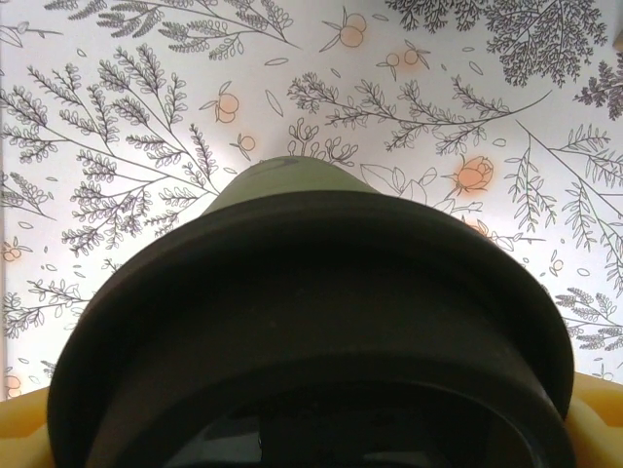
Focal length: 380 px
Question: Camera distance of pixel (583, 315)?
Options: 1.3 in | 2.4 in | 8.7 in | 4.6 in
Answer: 8.7 in

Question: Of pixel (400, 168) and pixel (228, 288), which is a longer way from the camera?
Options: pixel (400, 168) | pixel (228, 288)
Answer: pixel (400, 168)

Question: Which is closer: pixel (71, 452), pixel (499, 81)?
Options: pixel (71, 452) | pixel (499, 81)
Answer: pixel (71, 452)

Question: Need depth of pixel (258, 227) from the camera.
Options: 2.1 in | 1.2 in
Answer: 2.1 in

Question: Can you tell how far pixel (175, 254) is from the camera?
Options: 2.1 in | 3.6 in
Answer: 2.1 in

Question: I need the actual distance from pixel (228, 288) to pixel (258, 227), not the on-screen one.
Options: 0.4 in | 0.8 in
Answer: 0.4 in

